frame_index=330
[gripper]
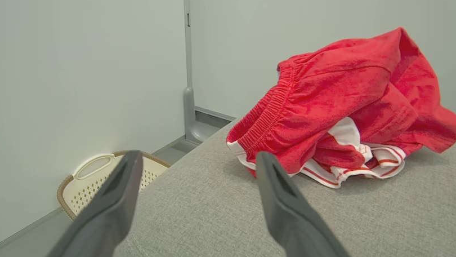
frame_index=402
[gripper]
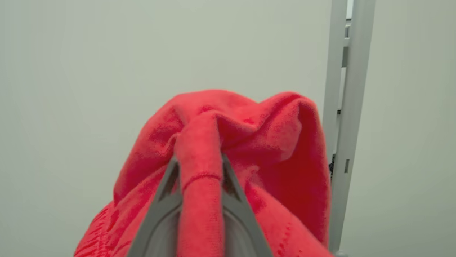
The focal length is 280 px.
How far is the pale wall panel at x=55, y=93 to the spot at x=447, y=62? about 80.9 cm
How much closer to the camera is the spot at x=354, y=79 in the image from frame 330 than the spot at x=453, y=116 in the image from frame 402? 33.8 cm
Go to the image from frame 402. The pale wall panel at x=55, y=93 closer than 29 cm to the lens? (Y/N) N
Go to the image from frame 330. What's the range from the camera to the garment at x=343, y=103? about 28.6 cm
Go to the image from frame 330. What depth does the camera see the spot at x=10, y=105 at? about 47.5 cm
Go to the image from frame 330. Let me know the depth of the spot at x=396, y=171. about 31.7 cm
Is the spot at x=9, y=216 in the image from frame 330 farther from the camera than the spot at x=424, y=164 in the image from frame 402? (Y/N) N
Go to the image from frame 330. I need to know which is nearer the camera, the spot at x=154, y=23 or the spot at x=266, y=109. the spot at x=266, y=109
